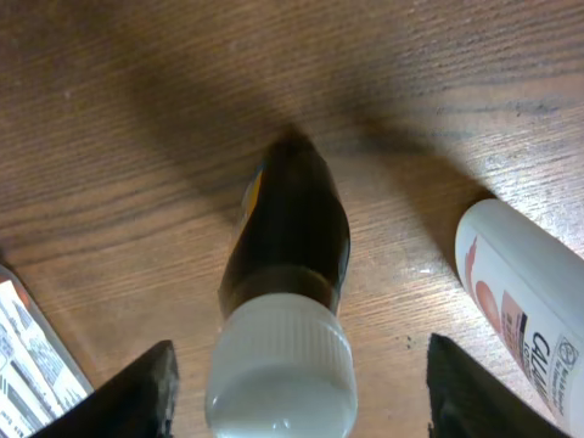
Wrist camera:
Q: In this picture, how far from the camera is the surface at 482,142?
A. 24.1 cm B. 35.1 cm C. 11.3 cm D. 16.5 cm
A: D
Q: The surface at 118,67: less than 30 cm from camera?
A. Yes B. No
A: A
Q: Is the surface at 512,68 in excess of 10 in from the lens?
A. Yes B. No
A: B
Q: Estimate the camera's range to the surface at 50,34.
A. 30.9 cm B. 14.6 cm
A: B
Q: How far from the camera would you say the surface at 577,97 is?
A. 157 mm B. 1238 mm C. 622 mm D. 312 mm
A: A
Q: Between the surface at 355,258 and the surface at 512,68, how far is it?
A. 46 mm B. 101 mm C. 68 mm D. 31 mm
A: B
